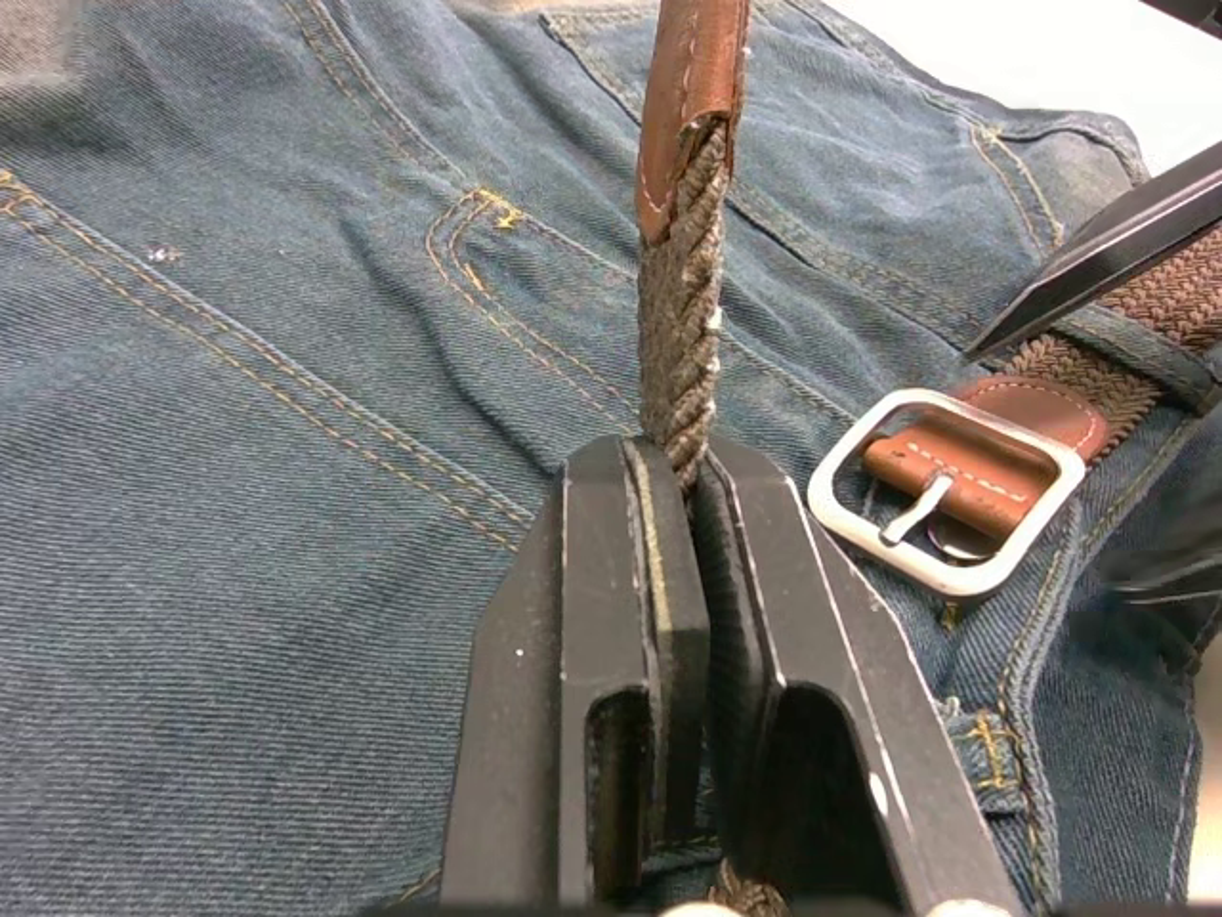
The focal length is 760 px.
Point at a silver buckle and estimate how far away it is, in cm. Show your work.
Location: (884, 543)
Endpoints: (849, 431), (1034, 538)
Apparent size = sqrt((1034 - 849)**2 + (538 - 431)**2) = 214 px
Actual size ~ 4.3 cm
Depth = focal length * actual size / apparent size = 760 * 4.3 / 214 = 15.3 cm
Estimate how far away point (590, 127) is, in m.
0.257
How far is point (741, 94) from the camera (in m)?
0.076
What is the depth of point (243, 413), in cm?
17.0
